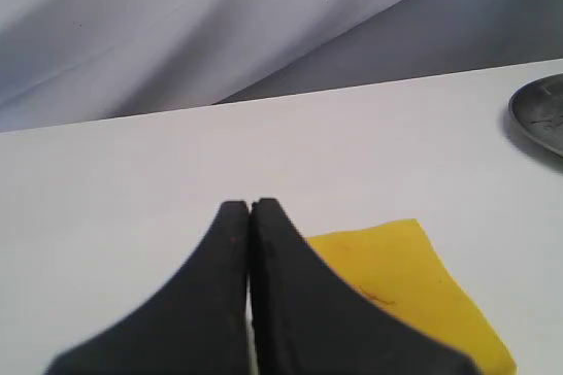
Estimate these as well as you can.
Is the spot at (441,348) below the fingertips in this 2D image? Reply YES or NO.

YES

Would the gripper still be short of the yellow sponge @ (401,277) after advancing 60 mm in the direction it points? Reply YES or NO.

YES

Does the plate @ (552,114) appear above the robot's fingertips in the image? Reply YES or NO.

YES

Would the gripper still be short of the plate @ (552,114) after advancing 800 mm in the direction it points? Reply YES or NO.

NO

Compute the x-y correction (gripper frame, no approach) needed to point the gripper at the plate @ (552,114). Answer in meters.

0.273 m to the right, 0.083 m down

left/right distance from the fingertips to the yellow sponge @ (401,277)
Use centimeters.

7.4 cm to the right

